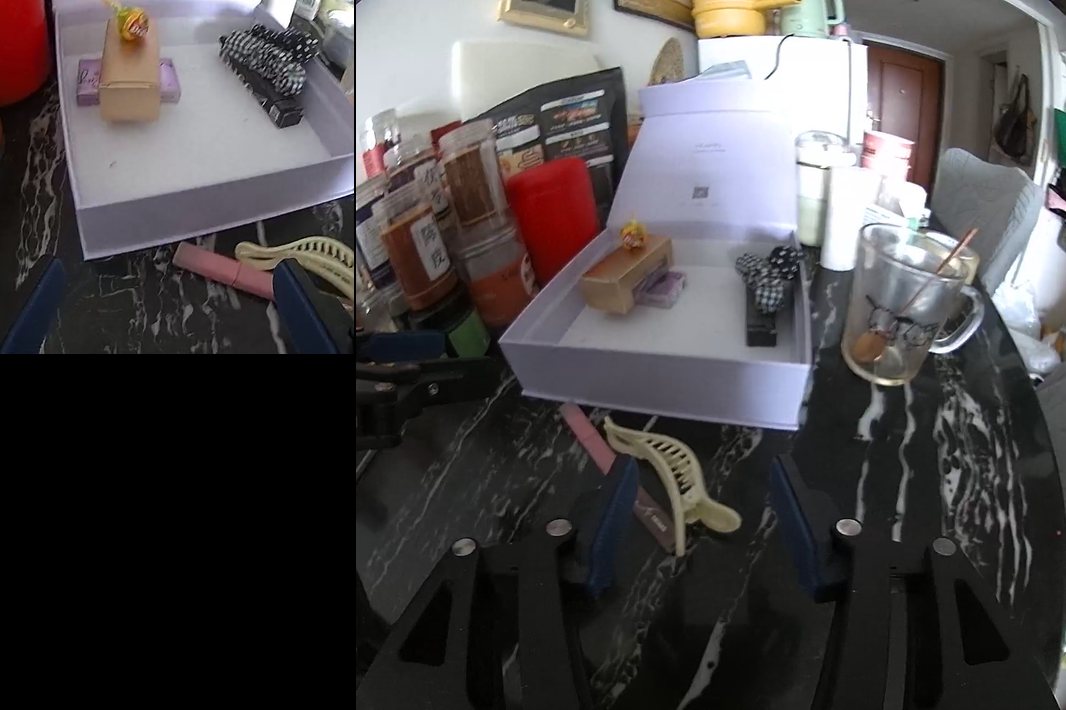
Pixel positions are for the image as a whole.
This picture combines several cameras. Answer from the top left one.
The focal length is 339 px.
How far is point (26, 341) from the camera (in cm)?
7.8
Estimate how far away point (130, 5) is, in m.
0.301
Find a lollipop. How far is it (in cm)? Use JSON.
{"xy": [133, 26], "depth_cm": 23.9}
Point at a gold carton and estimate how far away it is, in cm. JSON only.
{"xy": [128, 78], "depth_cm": 22.6}
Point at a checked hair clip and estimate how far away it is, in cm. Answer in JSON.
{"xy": [268, 56], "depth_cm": 28.4}
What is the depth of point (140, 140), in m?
0.265
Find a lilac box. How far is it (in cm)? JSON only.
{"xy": [222, 194], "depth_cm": 18.8}
